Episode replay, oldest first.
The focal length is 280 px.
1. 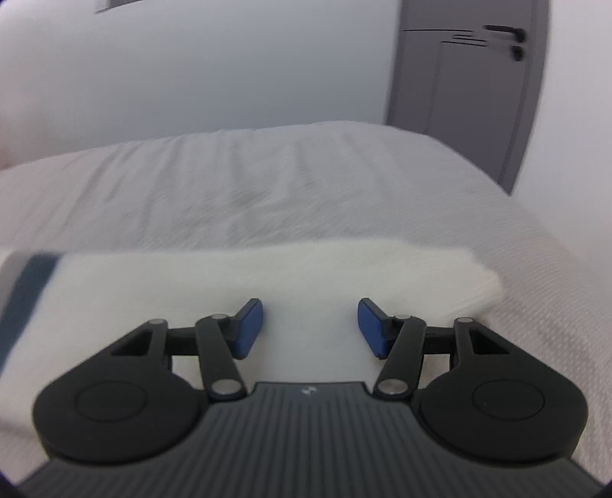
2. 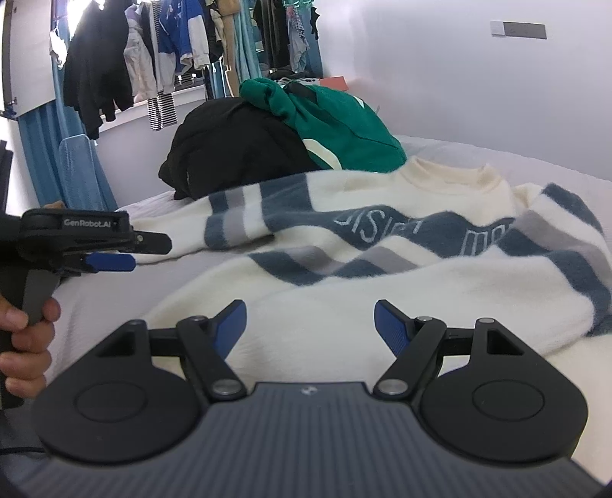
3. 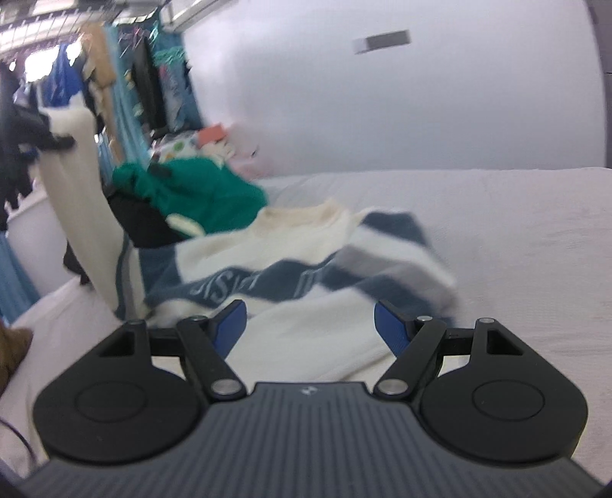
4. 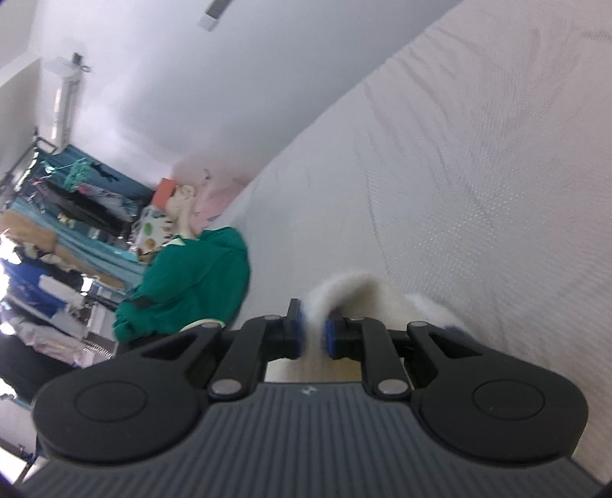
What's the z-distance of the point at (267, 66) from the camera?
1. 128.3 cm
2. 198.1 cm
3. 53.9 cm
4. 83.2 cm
1.
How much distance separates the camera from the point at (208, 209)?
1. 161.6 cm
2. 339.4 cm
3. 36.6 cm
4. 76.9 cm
1.
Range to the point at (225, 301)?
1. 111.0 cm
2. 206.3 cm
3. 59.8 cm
3.
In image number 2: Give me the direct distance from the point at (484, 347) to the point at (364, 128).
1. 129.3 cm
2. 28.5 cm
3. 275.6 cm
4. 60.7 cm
4.
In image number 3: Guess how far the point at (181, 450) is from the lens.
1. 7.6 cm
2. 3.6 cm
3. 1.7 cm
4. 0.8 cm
2.
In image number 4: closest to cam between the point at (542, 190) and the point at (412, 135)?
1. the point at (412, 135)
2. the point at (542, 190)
2.
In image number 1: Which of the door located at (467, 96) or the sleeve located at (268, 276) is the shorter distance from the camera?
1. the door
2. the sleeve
2.
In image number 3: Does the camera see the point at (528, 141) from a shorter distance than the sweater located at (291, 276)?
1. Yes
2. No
2.
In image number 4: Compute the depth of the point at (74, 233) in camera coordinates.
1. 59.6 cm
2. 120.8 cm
2.
